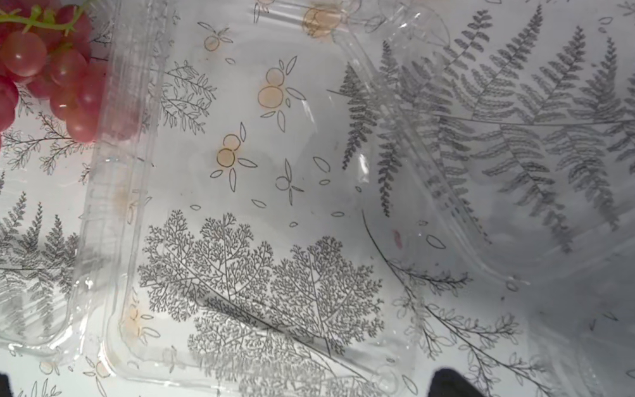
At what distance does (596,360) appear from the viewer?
21.3 centimetres

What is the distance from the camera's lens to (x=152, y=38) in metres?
0.216

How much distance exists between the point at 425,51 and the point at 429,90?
18mm

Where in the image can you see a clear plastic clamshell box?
(258, 230)

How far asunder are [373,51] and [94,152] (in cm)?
15.5

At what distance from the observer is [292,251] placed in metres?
0.213

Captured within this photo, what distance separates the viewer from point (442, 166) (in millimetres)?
215

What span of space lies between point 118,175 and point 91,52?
0.227 ft

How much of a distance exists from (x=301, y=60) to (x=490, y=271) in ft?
0.406

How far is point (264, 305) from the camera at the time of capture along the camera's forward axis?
0.212 m

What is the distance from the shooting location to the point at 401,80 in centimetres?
21.6

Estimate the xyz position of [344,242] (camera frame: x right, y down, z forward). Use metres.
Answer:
(0.010, 0.019, 0.214)

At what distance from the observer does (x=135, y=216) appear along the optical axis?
21.3 cm

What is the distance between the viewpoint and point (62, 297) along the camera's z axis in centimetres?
21.1

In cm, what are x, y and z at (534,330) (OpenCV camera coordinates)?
(8.7, 5.0, 21.3)
